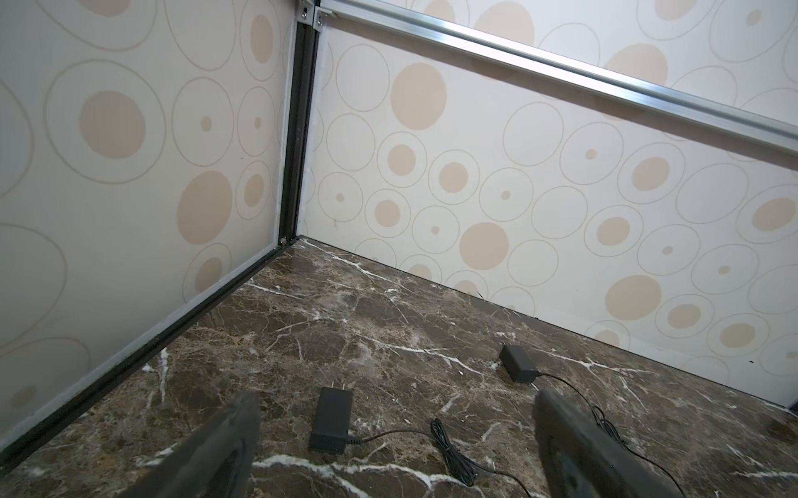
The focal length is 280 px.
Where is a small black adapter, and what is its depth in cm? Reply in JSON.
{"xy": [333, 408], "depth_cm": 28.5}
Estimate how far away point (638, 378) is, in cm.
52.4
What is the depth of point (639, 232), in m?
0.551
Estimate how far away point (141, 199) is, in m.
0.311
